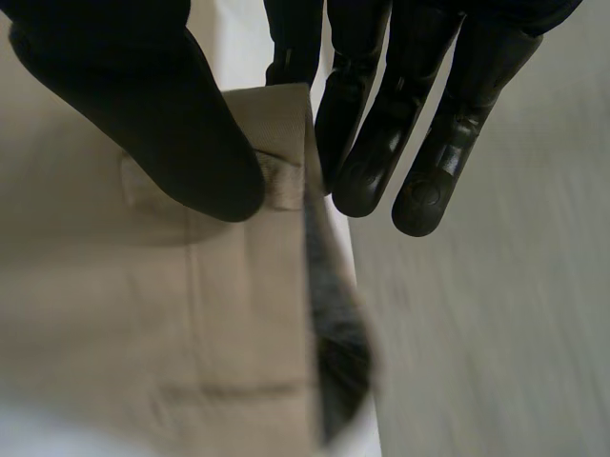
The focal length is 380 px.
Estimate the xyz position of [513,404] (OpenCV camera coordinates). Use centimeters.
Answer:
(29.1, 24.6, 51.1)

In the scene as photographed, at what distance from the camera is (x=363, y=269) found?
0.646 metres

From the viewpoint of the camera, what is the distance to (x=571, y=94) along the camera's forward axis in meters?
0.533

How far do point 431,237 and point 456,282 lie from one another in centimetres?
7.9

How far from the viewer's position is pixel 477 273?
55.8cm

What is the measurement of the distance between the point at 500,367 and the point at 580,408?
97 mm

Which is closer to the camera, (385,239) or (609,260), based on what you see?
(609,260)

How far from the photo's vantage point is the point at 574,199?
513 mm

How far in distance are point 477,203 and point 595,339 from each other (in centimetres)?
23.1

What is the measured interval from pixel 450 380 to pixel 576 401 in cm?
15.2

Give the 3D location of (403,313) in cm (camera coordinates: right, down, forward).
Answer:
(16.4, 14.2, 60.2)

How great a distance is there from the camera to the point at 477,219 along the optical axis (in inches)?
22.41

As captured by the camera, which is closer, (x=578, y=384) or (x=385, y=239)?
(x=578, y=384)

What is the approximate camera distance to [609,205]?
1.618 ft

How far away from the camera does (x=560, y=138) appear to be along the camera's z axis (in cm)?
53.2

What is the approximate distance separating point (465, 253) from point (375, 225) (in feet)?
0.500

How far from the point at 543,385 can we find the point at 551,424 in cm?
4.8

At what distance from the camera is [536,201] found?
535mm

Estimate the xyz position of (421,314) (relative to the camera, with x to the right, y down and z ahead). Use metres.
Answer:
(0.188, 0.140, 0.588)

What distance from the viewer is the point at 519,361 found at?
515mm
